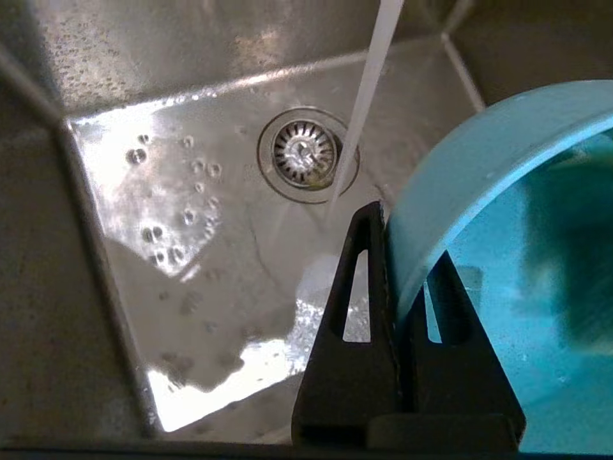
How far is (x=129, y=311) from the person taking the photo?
41.1 cm

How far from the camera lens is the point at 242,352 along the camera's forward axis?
0.412 m

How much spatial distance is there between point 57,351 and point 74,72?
0.800ft

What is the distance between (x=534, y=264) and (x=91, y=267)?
380mm

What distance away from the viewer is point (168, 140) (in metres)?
0.455

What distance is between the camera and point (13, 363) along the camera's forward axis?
0.243m

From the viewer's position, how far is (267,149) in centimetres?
46.5

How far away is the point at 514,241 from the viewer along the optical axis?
151mm

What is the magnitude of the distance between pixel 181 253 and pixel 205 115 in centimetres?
15.3

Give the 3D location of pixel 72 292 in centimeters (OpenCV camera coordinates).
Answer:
(-18.3, 4.9, 34.6)

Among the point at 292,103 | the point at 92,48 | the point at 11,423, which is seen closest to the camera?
the point at 11,423

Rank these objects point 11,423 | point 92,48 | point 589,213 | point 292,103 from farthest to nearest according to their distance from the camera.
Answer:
point 292,103
point 92,48
point 11,423
point 589,213

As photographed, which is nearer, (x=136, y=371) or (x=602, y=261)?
(x=602, y=261)

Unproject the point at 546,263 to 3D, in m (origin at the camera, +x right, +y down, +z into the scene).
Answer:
(0.094, 0.013, 0.153)

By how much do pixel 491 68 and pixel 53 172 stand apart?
0.464m

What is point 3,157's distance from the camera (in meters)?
0.320

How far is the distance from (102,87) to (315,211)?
0.781ft

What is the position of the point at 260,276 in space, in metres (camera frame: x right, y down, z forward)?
(-0.045, 0.047, 0.432)

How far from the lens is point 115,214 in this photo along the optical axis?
431mm

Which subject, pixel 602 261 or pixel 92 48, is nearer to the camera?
pixel 602 261

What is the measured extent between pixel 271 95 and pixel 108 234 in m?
0.226

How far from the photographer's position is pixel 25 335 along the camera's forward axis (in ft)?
0.864

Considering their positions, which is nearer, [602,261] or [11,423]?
[602,261]
